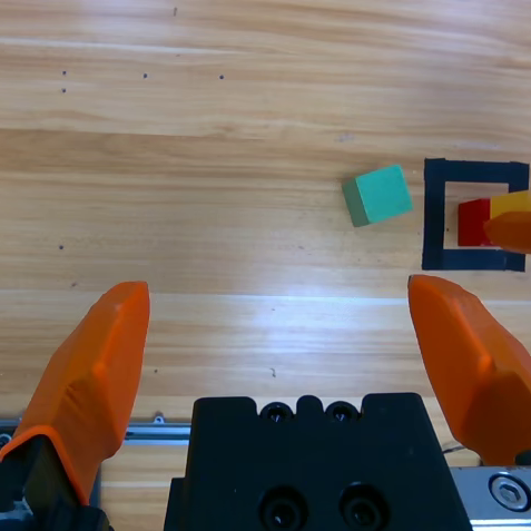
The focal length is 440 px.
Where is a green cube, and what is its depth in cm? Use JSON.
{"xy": [376, 195], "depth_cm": 35.7}
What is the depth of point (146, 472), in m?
0.387
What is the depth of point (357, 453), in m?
0.070
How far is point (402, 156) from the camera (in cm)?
39.9
